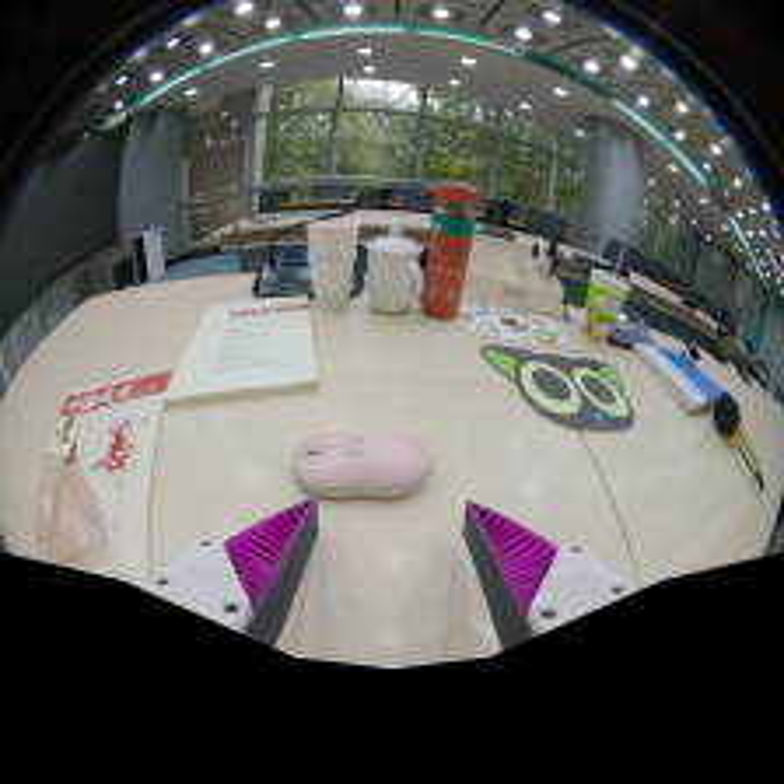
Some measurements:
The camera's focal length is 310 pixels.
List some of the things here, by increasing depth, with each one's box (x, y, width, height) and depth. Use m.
- cat face mouse pad: [290, 427, 144, 70]; 0.213 m
- white paper notepad: [164, 298, 154, 108]; 0.352 m
- cat face mouse pad: [483, 346, 151, 84]; 0.352 m
- red bottle: [424, 182, 56, 136]; 0.366 m
- white ceramic mug: [368, 224, 56, 88]; 0.417 m
- white paper cup: [308, 248, 49, 64]; 0.427 m
- sticker sheet: [462, 301, 116, 53]; 0.496 m
- black desk microphone: [252, 196, 112, 105]; 0.512 m

